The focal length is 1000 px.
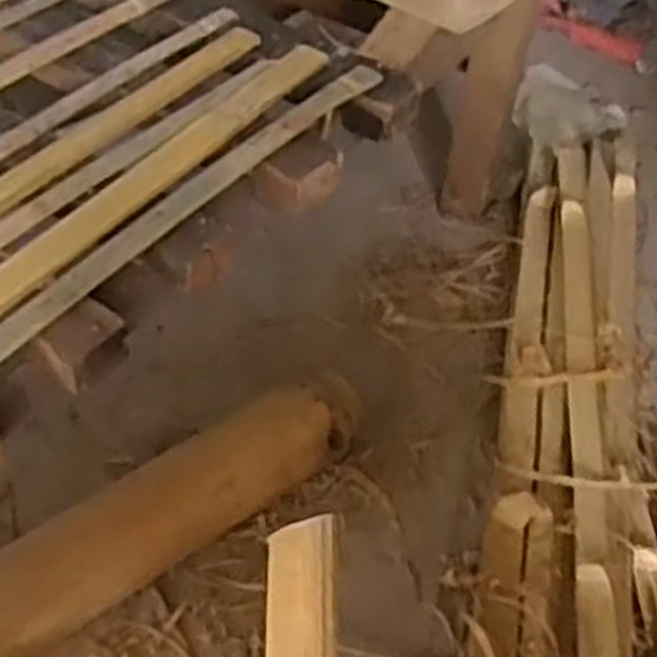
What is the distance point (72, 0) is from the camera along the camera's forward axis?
108.2 cm

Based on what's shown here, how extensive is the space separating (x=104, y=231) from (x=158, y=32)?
34.9 cm

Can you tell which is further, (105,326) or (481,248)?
(481,248)

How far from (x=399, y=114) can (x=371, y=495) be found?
1.228 feet

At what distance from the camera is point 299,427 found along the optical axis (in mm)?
965

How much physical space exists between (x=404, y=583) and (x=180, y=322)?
0.390 m

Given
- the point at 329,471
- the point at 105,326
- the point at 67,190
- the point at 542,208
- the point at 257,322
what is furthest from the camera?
the point at 542,208

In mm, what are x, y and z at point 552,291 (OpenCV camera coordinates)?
(267, -44, 1209)

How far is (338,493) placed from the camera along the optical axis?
1007 millimetres

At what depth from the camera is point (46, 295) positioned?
74.1cm

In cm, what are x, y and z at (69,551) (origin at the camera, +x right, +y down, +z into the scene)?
(-22.5, 19.3, 86.4)

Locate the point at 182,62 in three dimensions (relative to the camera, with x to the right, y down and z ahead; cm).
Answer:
(-14.2, -26.0, 96.7)

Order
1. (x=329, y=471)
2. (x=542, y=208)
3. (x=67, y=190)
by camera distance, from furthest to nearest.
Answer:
1. (x=542, y=208)
2. (x=329, y=471)
3. (x=67, y=190)

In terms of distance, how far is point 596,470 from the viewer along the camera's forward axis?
1.009 m

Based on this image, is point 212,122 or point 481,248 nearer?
point 212,122

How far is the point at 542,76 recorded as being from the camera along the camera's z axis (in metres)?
1.595

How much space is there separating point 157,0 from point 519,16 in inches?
16.46

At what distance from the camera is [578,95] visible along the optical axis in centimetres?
157.3

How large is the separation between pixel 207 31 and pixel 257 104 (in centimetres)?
15.7

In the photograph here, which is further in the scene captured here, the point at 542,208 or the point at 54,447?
the point at 542,208

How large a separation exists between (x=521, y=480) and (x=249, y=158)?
43.6 centimetres

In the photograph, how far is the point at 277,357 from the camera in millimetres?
1176

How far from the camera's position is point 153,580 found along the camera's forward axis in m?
0.928
